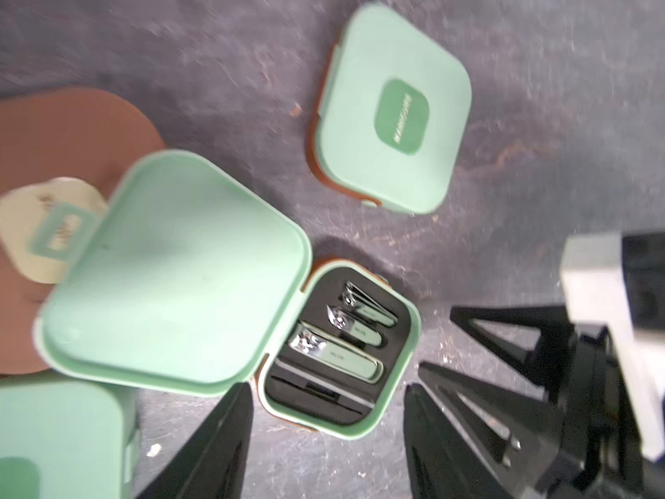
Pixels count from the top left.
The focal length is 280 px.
the spot at pixel (160, 150) camera depth	133 millimeters
deeper of the spot at pixel (455, 319) and the spot at pixel (653, 382)	the spot at pixel (455, 319)
the spot at pixel (549, 258) or the spot at pixel (162, 343) farther away	the spot at pixel (549, 258)
camera-to-spot at pixel (55, 371) distance	127 millimeters
the spot at pixel (350, 80) observed depth	166 millimeters
distance from the spot at pixel (162, 343) to the spot at pixel (160, 150)	93 millimeters
the spot at pixel (455, 319) ↔ the spot at pixel (55, 371) distance	257 millimeters
